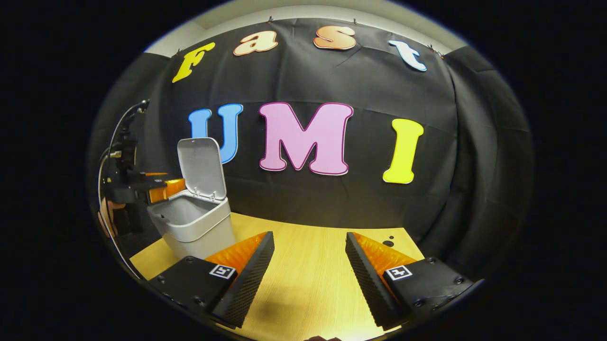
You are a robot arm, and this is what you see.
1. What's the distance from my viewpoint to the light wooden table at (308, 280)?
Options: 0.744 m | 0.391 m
0.391 m
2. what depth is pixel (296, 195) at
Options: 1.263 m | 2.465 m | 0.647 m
0.647 m
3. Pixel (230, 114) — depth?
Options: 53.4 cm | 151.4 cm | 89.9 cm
53.4 cm
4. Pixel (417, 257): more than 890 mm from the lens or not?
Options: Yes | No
No
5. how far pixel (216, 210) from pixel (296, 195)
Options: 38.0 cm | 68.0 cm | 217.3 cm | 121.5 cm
38.0 cm
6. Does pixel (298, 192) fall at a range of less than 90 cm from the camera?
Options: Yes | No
Yes
